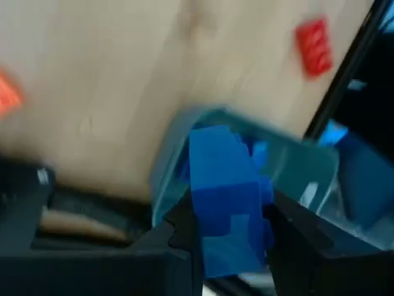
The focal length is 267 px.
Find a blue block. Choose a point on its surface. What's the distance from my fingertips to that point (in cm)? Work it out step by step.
Where the fingertips would meet: at (230, 197), depth ≈ 11.0 cm
Blue block: at (223, 193), depth ≈ 7.8 cm
Forward = object depth - fingertip depth = 7.8 - 11.0 = -3.2 cm
Right of the fingertips ≈ -0.5 cm
Down from the fingertips ≈ -0.7 cm
Distance = sqrt(forward^2 + right^2 + down^2) = sqrt((-3.2)^2 + (-0.5)^2 + (-0.7)^2) = 3.3 cm
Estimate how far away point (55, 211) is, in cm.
27.9
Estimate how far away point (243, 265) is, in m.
0.084
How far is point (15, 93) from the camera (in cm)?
23.2
